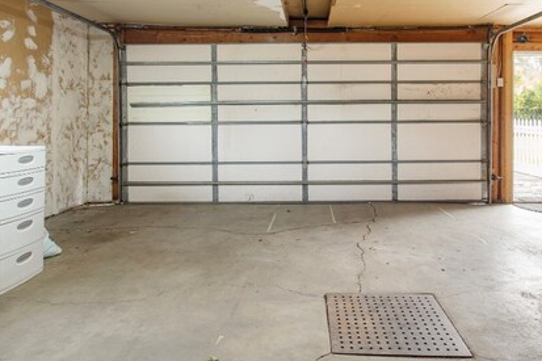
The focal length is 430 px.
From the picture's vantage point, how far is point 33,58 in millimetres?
5470

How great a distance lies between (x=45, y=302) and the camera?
3.12 metres

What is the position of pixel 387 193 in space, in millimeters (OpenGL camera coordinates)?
(1843, -204, -6642)

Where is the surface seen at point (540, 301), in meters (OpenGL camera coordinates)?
(1.83, -0.82, -2.81)

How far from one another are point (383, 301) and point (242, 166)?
426 cm

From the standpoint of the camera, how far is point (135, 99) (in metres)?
6.87

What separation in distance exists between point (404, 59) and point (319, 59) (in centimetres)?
132

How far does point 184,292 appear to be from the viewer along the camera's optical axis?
3.22 m

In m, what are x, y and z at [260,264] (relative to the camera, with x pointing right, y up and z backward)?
(-0.08, -0.72, -3.78)

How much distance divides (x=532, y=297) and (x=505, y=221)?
102 inches

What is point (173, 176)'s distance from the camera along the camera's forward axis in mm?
6924

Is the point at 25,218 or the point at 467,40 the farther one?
the point at 467,40

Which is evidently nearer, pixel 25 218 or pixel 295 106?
pixel 25 218

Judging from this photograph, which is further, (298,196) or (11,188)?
(298,196)

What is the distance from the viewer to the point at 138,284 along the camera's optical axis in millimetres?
3413

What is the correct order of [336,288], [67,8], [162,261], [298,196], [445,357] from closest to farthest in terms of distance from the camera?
[445,357], [336,288], [162,261], [67,8], [298,196]

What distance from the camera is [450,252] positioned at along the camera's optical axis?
3938 millimetres

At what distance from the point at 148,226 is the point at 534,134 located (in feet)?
29.5

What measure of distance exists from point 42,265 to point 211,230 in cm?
176

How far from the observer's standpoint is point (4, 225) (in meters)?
3.26

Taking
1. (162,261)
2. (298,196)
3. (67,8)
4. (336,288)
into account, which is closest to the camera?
(336,288)

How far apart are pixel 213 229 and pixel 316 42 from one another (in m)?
3.36

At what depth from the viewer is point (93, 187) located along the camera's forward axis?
6.96 meters
